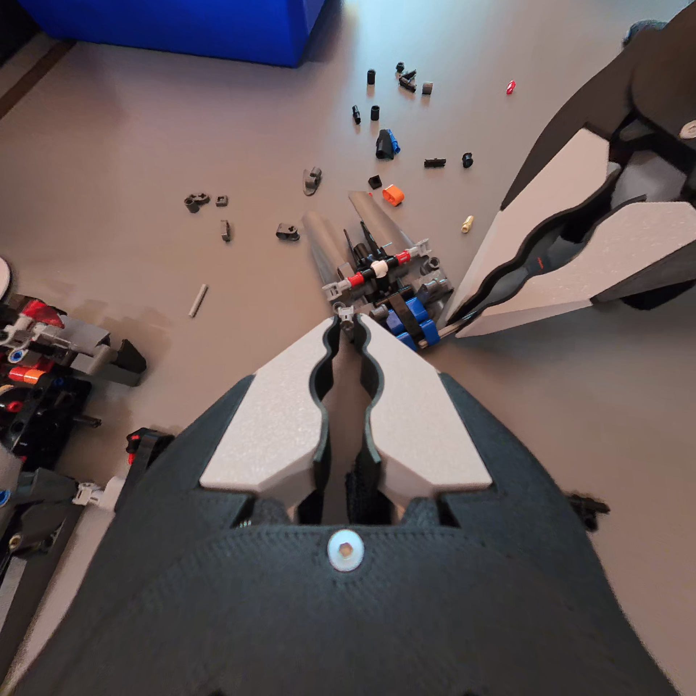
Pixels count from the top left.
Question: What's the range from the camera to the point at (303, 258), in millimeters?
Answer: approx. 203 millimeters

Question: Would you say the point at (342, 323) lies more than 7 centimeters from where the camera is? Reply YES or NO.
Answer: YES

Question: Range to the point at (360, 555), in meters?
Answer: approx. 0.049 meters

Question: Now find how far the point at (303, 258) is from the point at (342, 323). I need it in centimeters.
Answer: approx. 7.9 centimeters

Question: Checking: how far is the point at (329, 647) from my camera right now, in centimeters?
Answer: approx. 4.0 centimeters

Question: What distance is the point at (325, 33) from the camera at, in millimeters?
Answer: approx. 290 millimeters

